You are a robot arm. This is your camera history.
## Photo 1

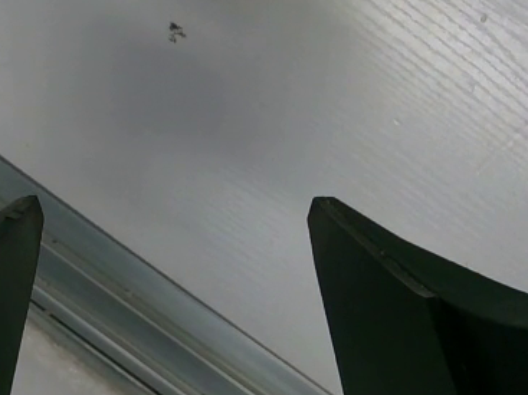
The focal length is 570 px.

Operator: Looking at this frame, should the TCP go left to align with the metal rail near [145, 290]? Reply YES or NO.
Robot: YES.
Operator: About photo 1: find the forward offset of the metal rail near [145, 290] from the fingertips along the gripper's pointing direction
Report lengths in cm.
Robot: 5.9 cm.
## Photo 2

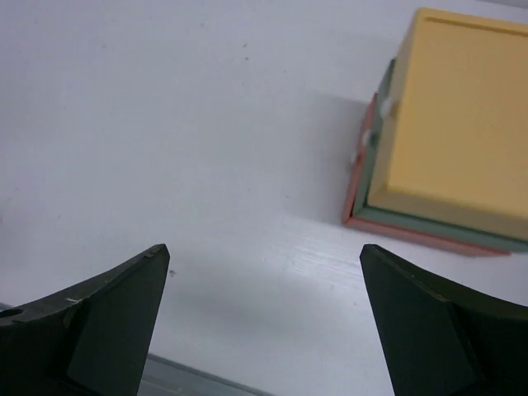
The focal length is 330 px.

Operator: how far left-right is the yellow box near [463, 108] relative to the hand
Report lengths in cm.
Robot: 17.4 cm right.
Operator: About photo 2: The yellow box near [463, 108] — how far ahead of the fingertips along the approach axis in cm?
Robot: 16.3 cm.
